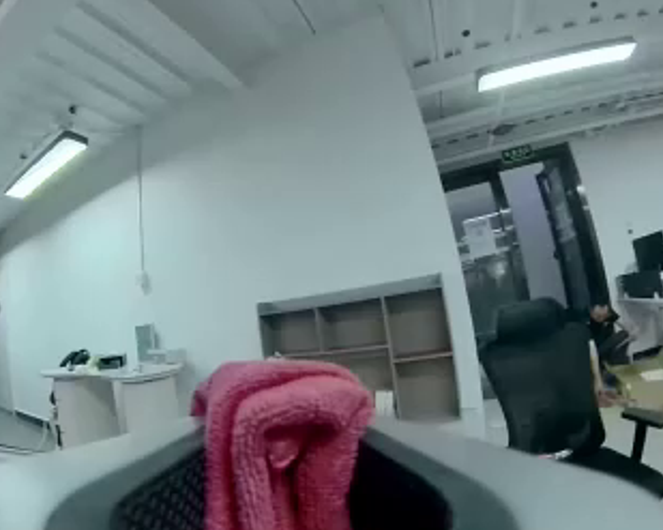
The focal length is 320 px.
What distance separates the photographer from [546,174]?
4083mm

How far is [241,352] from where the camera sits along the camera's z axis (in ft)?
5.691

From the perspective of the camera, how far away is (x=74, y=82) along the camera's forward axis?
1.525 m

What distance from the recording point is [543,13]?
5.925 ft

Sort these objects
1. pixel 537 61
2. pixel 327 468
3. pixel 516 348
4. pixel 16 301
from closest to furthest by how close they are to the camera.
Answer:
pixel 327 468 < pixel 516 348 < pixel 537 61 < pixel 16 301

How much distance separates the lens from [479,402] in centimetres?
135.0

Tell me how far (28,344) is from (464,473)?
164.90 inches

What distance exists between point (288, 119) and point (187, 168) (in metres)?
0.777

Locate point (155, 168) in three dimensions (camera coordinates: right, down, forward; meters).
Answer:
(-1.273, -0.712, 2.087)

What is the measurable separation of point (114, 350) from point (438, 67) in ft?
10.799

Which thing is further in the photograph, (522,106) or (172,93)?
(522,106)

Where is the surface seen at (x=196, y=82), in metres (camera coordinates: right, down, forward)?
(-0.938, -1.318, 1.992)

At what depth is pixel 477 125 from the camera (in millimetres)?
3064

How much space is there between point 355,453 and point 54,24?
5.969ft

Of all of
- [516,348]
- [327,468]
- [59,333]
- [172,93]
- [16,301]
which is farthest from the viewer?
[16,301]

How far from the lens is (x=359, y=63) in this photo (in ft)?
5.451

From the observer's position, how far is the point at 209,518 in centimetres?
7.5

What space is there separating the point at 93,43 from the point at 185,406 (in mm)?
2289

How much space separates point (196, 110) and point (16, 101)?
51.69 inches

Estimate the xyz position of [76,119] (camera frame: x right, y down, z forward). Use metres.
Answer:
(-1.888, -1.108, 1.843)

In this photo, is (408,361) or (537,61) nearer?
(408,361)

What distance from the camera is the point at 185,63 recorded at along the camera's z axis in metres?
1.794

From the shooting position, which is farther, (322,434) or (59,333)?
(59,333)
